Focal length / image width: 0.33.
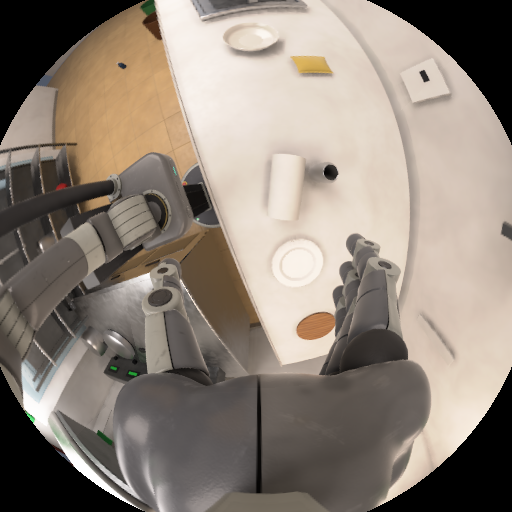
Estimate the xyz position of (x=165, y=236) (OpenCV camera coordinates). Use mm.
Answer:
(-283, -61, 471)

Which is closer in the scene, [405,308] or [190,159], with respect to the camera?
[405,308]

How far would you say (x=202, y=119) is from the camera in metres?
0.53

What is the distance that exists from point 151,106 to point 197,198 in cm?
142.4

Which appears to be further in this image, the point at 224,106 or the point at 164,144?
the point at 164,144

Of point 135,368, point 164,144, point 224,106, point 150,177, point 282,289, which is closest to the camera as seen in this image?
point 150,177

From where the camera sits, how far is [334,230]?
0.74 m

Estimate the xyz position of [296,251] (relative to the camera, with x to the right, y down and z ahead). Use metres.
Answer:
(0.192, -0.021, 0.780)

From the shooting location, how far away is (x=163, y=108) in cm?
108.4

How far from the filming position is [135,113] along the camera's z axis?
41.47 inches

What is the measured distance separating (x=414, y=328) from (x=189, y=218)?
1.60m

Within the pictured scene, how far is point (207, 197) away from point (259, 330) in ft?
5.87

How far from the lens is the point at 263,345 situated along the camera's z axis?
1901 millimetres

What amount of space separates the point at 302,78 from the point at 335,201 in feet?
2.04

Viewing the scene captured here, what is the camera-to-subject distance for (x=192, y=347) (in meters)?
0.07

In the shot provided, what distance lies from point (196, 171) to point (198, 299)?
1.00 metres

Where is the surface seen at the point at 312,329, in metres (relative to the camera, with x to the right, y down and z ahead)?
(0.382, 0.497, 1.018)

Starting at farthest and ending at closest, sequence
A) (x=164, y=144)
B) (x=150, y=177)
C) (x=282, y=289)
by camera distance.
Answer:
1. (x=164, y=144)
2. (x=282, y=289)
3. (x=150, y=177)

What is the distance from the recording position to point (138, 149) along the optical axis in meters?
1.26

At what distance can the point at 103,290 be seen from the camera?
3.136 ft

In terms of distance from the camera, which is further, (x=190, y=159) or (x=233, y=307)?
(x=233, y=307)

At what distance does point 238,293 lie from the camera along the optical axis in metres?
2.03

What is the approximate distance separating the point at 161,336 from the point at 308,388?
72 millimetres
